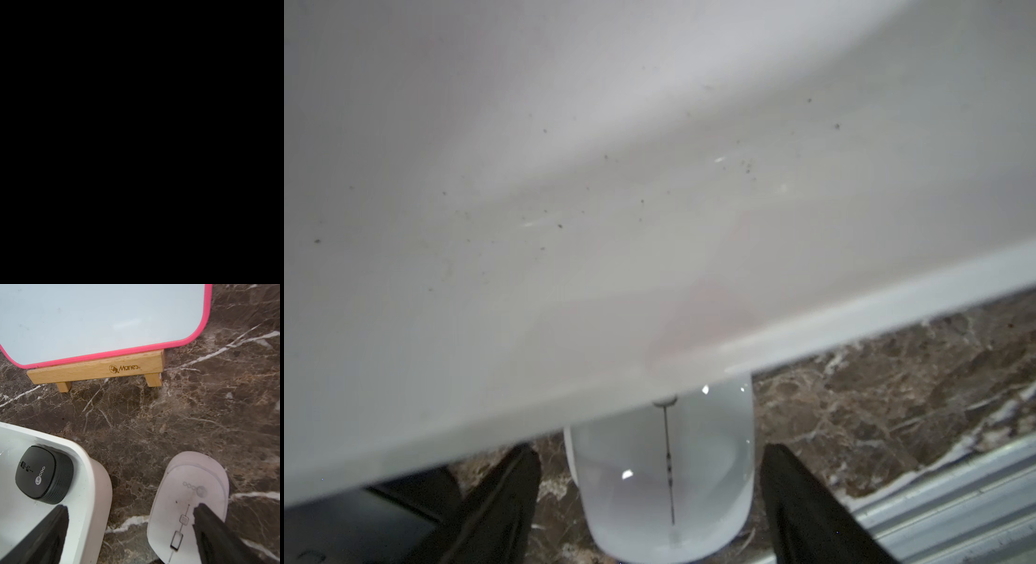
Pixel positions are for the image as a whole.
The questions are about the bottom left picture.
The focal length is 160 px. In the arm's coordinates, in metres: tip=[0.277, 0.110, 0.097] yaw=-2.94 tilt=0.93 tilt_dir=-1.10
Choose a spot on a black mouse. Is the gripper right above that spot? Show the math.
Black mouse: at (43, 476)
Where the gripper would land: (150, 509)
Offset right in the image ≈ -0.127 m
Offset up in the image ≈ 0.032 m
Image right, in the arm's axes = (cos(yaw), sin(yaw)) = (cos(-2.94), sin(-2.94)) = (-0.980, -0.200)
Image up, in the arm's axes = (-sin(yaw), cos(yaw)) = (0.200, -0.980)
Move = offset right × image right + offset up × image up = -0.127 × (-0.980, -0.200) + 0.032 × (0.200, -0.980) = (0.131, -0.006) m
Goal = tip + move = (0.277, 0.110) + (0.131, -0.006) = (0.408, 0.104) m
Length of the move = √(0.131² + (-0.006)²) = 0.131 m
Lined up (within 0.02 m)? 0.131 ≥ 0.02, so no
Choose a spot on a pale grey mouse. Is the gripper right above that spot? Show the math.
Pale grey mouse: at (187, 502)
Where the gripper would land: (150, 509)
Offset right in the image ≈ 0.034 m
Offset up in the image ≈ 0.006 m
Image right, in the arm's axes = (cos(yaw), sin(yaw)) = (cos(-2.94), sin(-2.94)) = (-0.980, -0.200)
Image up, in the arm's axes = (-sin(yaw), cos(yaw)) = (0.200, -0.980)
Move = offset right × image right + offset up × image up = 0.034 × (-0.980, -0.200) + 0.006 × (0.200, -0.980) = (-0.032, -0.013) m
Goal = tip + move = (0.277, 0.110) + (-0.032, -0.013) = (0.245, 0.097) m
Length of the move = √((-0.032)² + (-0.013)²) = 0.035 m
Lined up (within 0.02 m)? 0.035 ≥ 0.02, so no
